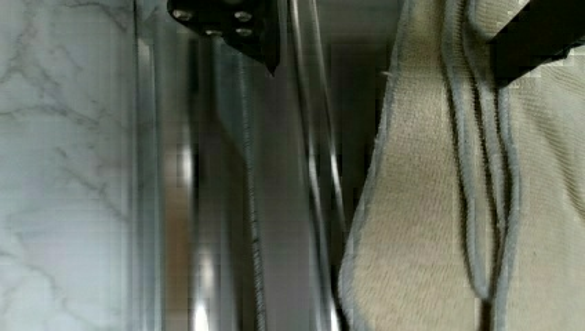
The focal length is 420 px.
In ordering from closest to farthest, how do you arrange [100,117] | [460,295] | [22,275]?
[460,295], [22,275], [100,117]

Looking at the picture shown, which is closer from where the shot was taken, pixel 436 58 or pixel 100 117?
pixel 436 58

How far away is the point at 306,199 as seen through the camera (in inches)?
7.05

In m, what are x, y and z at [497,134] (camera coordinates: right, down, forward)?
(0.079, -0.011, 0.171)

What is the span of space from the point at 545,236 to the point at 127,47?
343 millimetres

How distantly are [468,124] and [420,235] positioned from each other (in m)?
0.048

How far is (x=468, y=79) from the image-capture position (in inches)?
6.92

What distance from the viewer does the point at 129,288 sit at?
323 millimetres

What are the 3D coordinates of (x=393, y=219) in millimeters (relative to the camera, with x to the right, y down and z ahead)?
(37, 23, 164)

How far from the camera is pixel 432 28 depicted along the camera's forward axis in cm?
18.3

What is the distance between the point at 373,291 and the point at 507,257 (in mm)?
53

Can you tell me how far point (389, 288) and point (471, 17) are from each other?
0.385 feet

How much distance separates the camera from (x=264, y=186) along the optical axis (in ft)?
0.617

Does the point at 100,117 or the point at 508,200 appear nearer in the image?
the point at 508,200

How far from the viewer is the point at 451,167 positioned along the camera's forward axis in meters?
0.168

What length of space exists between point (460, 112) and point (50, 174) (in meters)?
0.288

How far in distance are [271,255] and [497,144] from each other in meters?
0.102

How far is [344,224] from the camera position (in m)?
0.179

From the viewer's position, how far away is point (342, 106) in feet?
0.630

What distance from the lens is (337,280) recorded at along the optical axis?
0.546ft

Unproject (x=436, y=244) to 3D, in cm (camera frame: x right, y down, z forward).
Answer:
(5.2, 3.2, 16.2)

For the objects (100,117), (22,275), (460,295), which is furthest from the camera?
(100,117)

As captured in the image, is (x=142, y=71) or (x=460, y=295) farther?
(x=142, y=71)
